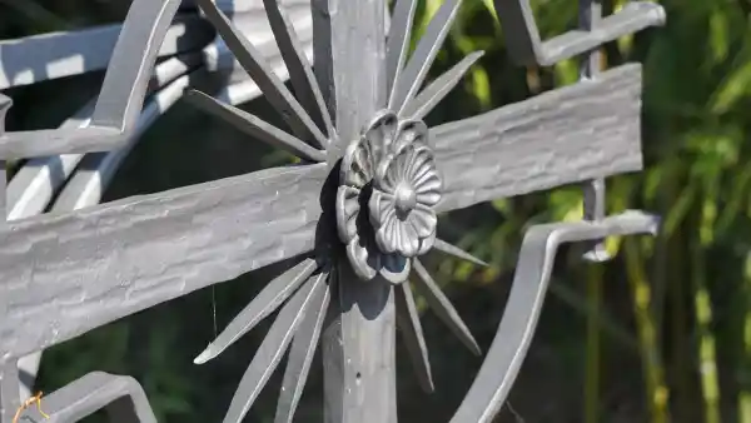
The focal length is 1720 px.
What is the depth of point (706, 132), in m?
1.345
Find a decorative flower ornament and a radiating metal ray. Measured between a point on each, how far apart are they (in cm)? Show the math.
Decorative flower ornament: pixel (388, 198), depth ≈ 93.6 cm
Radiating metal ray: pixel (255, 127), depth ≈ 89.6 cm
Difference across the image ≈ 7.8 cm
Depth difference = 93.6 - 89.6 = 4.0 cm
Total distance = √(difference across the image² + depth difference²) = √(7.8² + 4.0²) = 8.8 cm
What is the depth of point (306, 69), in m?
0.918
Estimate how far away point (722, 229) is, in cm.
136.3
